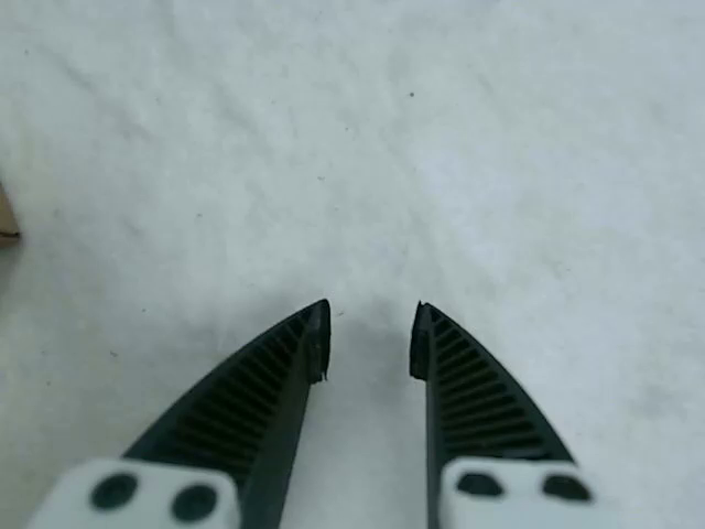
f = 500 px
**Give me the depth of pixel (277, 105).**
15.0 cm

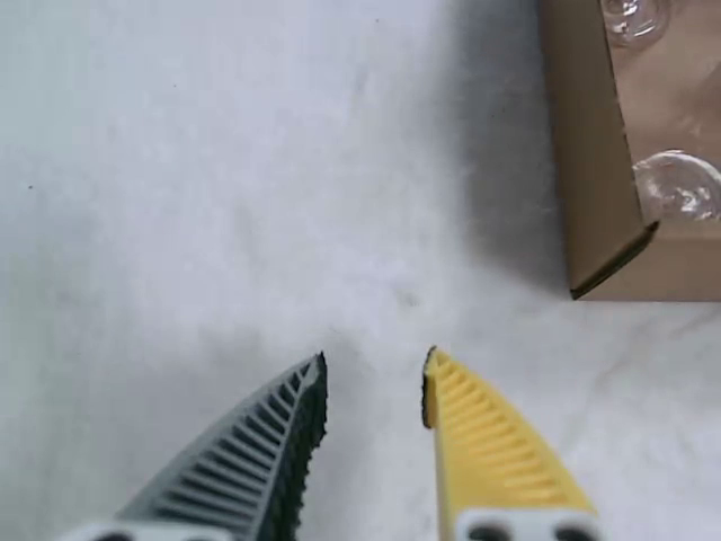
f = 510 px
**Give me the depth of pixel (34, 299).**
15.3 cm

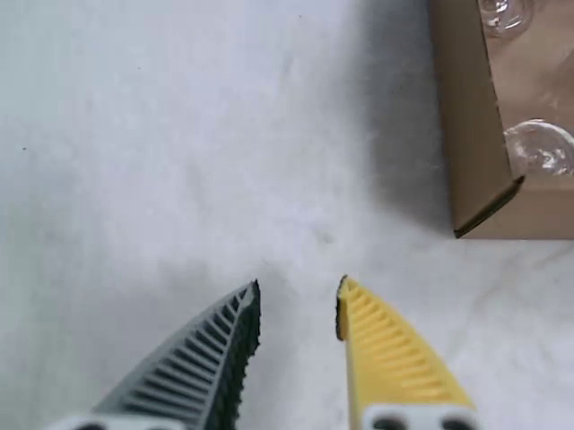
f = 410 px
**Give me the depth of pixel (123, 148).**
16.2 cm

